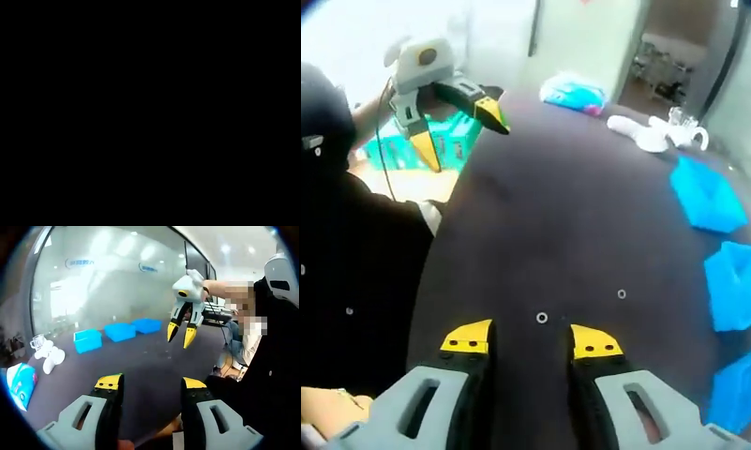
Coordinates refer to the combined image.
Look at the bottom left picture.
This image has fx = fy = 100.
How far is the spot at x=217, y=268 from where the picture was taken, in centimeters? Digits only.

236.1

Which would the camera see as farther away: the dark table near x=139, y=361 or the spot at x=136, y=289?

spot at x=136, y=289

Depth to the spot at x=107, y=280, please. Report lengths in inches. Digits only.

24.0

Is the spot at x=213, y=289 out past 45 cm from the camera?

No

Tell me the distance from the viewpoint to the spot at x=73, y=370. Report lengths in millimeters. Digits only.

197

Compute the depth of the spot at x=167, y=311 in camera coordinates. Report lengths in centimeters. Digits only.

114.6

